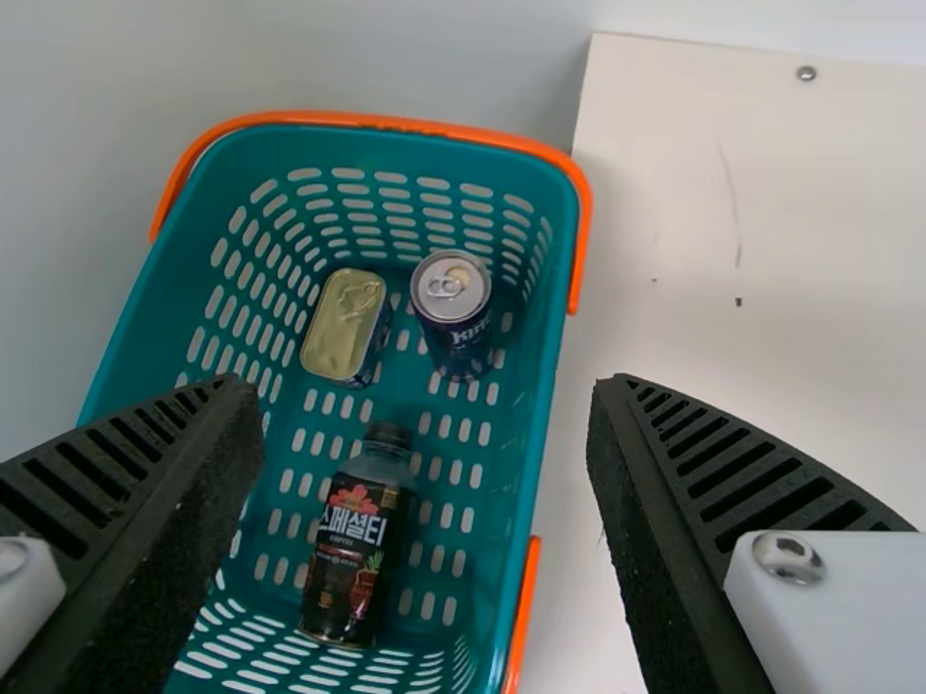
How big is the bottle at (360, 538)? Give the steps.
Actual size ≈ 16.2 cm
Edge pixels: (329, 644), (394, 425)
Apparent size = √((394 − 329)² + (644 − 425)²) = 228 px
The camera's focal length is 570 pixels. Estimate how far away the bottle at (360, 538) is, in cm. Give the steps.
Distance = focal length × actual size / apparent size = 570 × 16.2 / 228 = 40.5 cm
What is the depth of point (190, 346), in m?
0.389
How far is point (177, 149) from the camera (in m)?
0.481
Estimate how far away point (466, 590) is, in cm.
46.1
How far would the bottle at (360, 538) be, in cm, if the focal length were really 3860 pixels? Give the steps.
Distance = focal length × actual size / apparent size = 3860 × 16.2 / 228 = 274.3 cm
